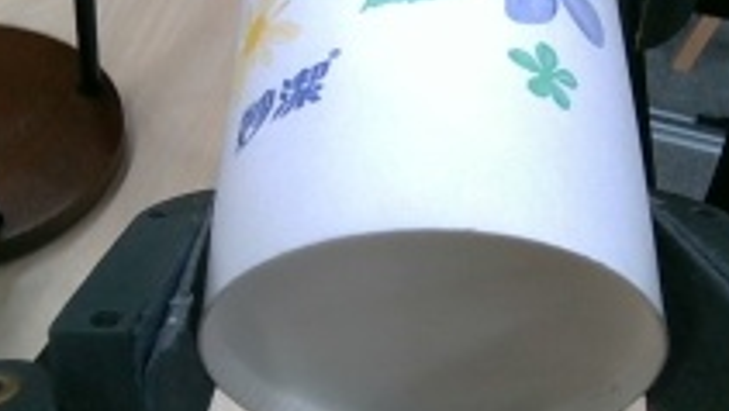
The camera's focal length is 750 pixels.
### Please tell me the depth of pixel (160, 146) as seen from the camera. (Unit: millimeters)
261 millimeters.

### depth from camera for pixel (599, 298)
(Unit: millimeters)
70 millimeters.

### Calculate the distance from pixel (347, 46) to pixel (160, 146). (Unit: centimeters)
20.0 centimeters.

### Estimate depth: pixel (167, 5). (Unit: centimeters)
31.6 centimeters.

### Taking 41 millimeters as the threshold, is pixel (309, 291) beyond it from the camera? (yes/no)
Yes.

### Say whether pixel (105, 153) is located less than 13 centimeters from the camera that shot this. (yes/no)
No.

